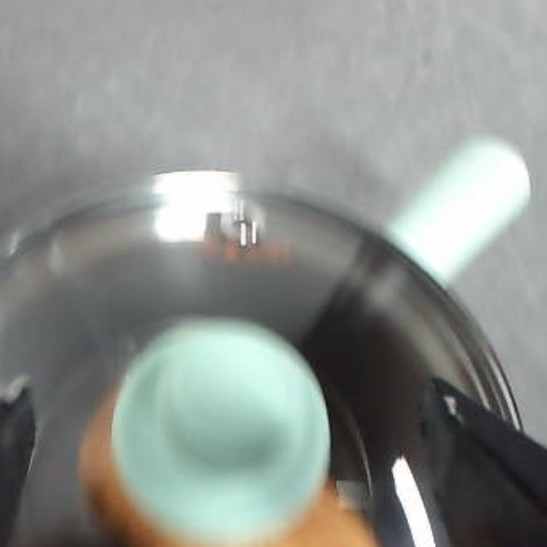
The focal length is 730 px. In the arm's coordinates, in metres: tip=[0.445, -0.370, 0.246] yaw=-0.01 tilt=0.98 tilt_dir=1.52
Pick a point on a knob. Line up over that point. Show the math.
Knob: at (220, 429)
Spot straight below the gripper: (226, 453)
Gap right in the image: about -0.001 m
Gap up in the image: about 0.005 m
Image right, in the arm's axes = (cos(yaw), sin(yaw)) = (cos(-0.01), sin(-0.01)) = (1.000, -0.010)
Image up, in the arm's axes = (-sin(yaw), cos(yaw)) = (0.010, 1.000)
Move = gap right * image right + gap up * image up = -0.001 * (1.000, -0.010) + 0.005 * (0.010, 1.000) = (-0.001, 0.005) m
Goal = tip + move = (0.445, -0.370) + (-0.001, 0.005) = (0.444, -0.365) m
Length of the move = sqrt((-0.001)^2 + 0.005^2) = 0.005 m
Lined up already (within 0.02 m)? 0.005 < 0.02, so yes
